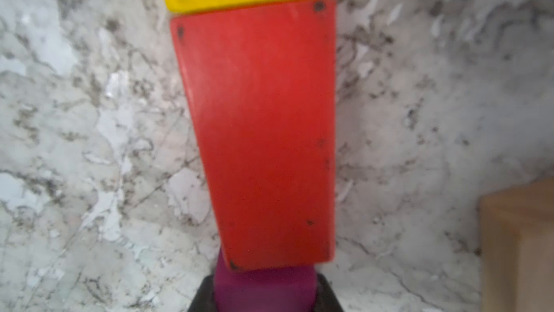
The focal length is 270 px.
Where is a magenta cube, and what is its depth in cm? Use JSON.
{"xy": [264, 300], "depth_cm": 8.0}
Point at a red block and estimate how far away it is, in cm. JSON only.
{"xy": [283, 208], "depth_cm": 6.4}
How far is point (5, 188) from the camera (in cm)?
8.2
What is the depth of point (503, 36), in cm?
6.1
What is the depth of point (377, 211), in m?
0.083
